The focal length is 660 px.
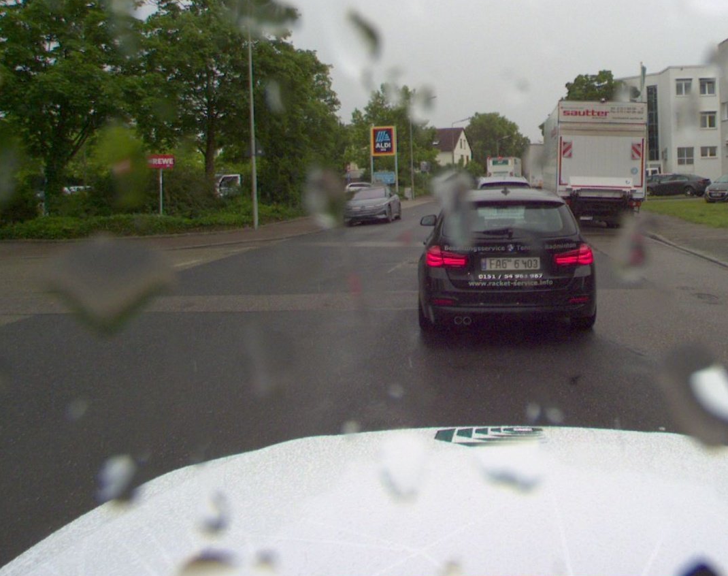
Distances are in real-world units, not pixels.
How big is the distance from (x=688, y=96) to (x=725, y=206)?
154 ft

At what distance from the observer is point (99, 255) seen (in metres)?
17.6

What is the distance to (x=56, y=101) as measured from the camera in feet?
68.5

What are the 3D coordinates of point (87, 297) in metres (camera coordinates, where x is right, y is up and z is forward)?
(-3.76, -0.05, 10.22)

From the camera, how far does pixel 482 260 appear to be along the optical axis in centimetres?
560

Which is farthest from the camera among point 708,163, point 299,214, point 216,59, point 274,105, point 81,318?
point 708,163

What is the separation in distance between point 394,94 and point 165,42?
42409 millimetres

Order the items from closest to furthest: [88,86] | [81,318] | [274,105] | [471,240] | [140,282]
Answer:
1. [471,240]
2. [81,318]
3. [140,282]
4. [88,86]
5. [274,105]

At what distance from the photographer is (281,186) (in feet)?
97.8

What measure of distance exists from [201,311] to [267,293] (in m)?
1.18

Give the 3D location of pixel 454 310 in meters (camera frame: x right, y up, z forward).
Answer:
(0.82, -0.19, 5.91)

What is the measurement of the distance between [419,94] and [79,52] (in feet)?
159

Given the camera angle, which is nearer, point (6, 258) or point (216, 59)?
point (6, 258)

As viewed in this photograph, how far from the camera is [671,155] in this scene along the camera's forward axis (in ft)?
213

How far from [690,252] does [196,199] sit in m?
16.4

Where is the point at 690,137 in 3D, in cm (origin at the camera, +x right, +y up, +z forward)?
(3468, 1536, 6395)

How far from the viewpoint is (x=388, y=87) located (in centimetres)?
6631

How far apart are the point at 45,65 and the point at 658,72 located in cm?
6464

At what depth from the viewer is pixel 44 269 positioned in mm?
14349

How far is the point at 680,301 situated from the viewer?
25.4ft

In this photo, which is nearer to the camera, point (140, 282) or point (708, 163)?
point (140, 282)

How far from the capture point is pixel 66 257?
59.0 ft

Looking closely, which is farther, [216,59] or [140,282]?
[216,59]
